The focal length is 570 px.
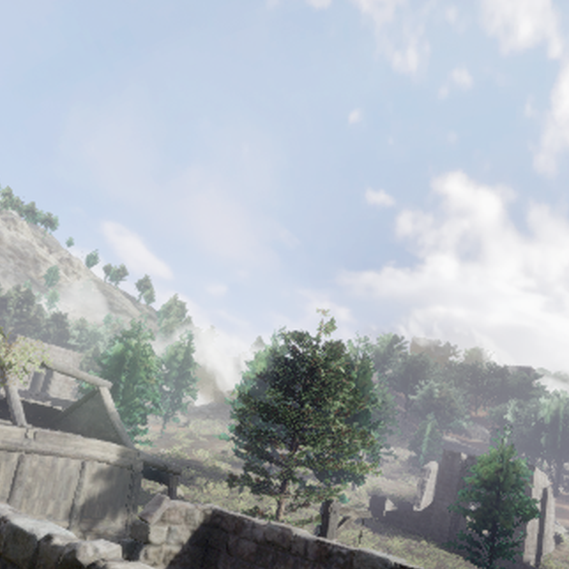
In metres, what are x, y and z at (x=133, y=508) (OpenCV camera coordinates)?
(-6.17, 9.35, 22.52)

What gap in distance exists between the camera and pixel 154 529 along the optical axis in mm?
10792

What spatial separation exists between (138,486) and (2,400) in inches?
339

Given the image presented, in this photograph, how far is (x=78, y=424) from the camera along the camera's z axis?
88.5 ft

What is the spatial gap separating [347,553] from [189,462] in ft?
135

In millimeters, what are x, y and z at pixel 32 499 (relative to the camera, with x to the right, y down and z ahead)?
(-9003, 7872, 19873)

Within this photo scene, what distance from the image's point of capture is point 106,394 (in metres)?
26.6

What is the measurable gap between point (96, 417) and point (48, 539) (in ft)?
71.3

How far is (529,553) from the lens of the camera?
3445 centimetres

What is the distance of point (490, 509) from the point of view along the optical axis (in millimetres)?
24493

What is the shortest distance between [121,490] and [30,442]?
4259 mm

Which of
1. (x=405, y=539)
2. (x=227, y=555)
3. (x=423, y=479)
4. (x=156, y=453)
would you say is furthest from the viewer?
(x=156, y=453)

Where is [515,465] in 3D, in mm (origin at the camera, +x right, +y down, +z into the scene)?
(10735, 8595, 25040)

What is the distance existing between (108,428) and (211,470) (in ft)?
75.2

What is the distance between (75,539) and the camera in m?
5.85

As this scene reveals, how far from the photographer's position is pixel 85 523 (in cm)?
2111

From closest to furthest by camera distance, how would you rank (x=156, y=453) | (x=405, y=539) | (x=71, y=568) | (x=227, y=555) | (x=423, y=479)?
(x=71, y=568), (x=227, y=555), (x=405, y=539), (x=423, y=479), (x=156, y=453)

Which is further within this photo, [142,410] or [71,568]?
[142,410]

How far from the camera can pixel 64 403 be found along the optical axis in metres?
48.4

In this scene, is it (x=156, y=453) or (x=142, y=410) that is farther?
(x=156, y=453)

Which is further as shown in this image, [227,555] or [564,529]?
[564,529]

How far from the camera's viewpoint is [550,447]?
66694 mm

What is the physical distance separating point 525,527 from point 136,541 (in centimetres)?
2973
